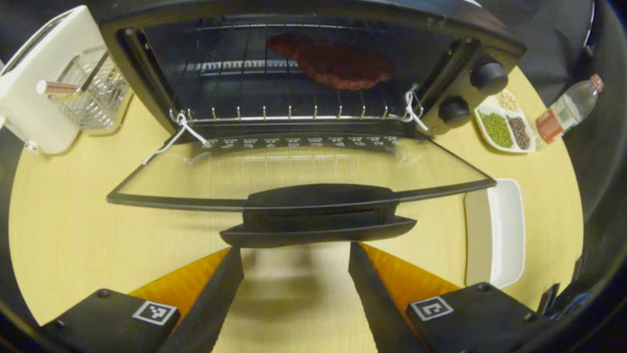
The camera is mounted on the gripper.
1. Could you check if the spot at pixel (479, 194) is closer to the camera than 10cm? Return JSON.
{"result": false}
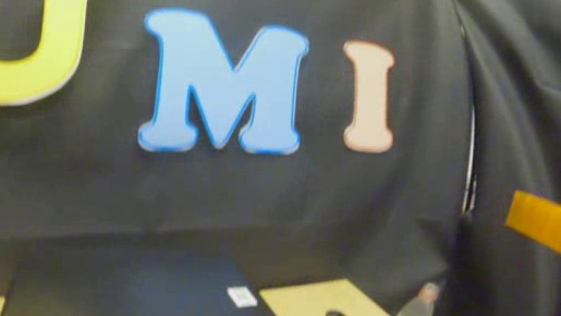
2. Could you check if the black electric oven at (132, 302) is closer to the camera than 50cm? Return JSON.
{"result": true}
